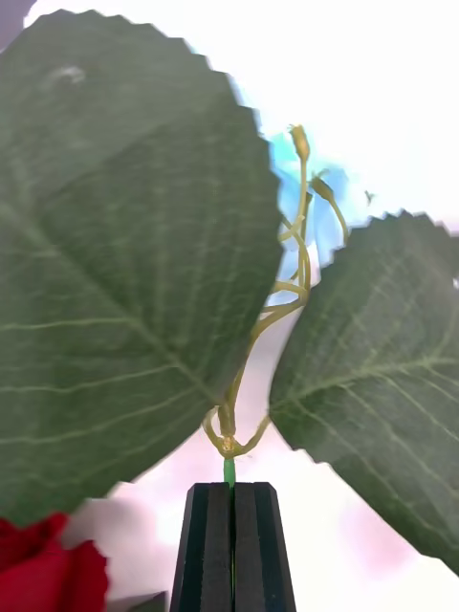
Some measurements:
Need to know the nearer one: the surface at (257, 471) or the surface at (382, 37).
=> the surface at (257, 471)
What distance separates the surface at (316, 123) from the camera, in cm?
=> approx. 19.3 centimetres
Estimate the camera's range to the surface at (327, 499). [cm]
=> approx. 15.1 centimetres
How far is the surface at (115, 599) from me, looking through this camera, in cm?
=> approx. 15.6 centimetres
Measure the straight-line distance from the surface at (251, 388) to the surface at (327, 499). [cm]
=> approx. 5.4 centimetres
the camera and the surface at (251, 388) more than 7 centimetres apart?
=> yep
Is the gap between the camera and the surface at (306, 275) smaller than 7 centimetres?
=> nope
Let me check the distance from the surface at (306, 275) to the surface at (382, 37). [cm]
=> approx. 14.1 centimetres
